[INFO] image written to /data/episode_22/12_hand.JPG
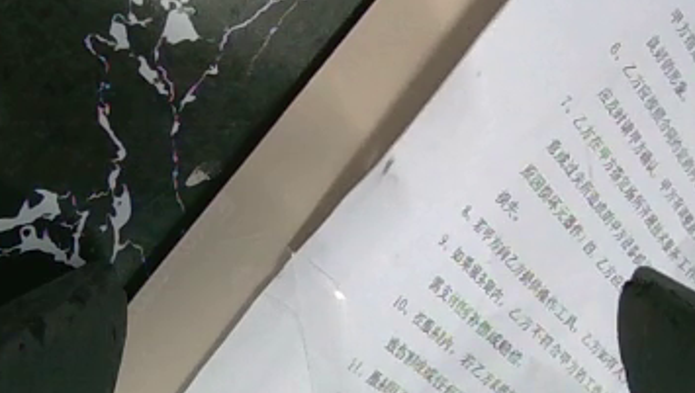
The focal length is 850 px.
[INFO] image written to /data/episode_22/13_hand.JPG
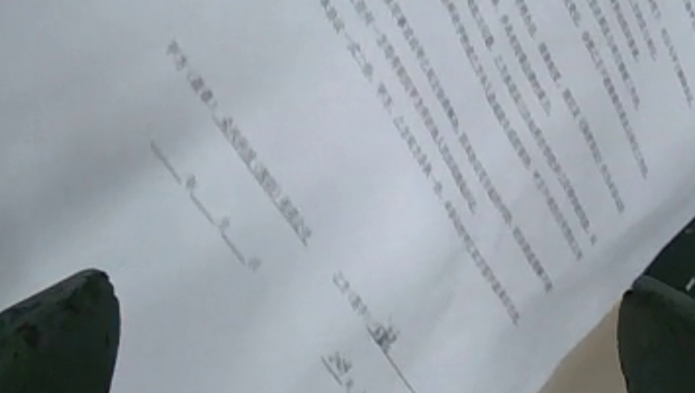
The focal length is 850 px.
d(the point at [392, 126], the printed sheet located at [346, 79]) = 2.1 centimeters
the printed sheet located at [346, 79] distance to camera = 23.3 centimeters
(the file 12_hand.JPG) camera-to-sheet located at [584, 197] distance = 22.4 centimeters
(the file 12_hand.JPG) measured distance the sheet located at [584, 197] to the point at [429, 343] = 5.8 centimeters
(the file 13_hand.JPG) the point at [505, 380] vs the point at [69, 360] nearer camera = the point at [69, 360]
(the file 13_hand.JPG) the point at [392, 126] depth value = 24.4 centimeters
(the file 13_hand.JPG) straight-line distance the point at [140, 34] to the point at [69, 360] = 9.8 centimeters
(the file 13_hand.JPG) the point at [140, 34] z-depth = 20.1 centimeters
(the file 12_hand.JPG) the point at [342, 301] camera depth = 18.6 centimeters
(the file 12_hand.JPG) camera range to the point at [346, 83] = 16.6 centimeters
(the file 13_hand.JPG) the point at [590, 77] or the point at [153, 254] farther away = the point at [590, 77]
